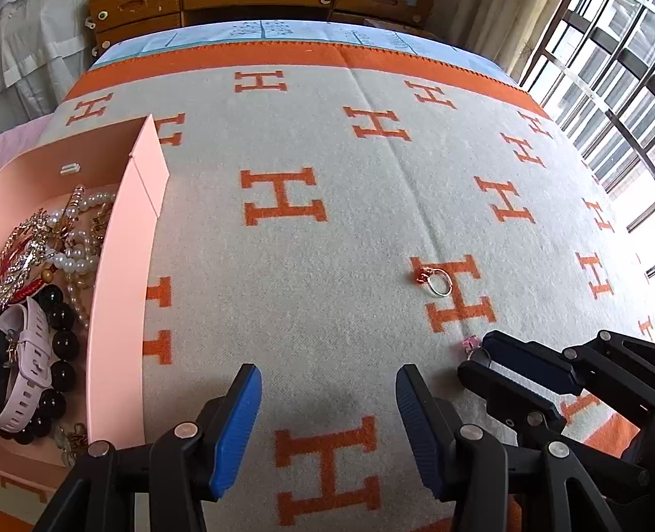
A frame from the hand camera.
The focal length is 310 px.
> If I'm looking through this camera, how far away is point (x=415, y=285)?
16.4 cm, roughly.
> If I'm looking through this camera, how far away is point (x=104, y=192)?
15.0 cm, roughly.
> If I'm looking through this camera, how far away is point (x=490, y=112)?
29.7 cm, roughly.
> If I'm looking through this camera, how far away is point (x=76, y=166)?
14.0 cm, roughly.
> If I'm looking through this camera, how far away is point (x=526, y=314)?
16.8 cm, roughly.
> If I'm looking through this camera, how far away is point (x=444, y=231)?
18.7 cm, roughly.
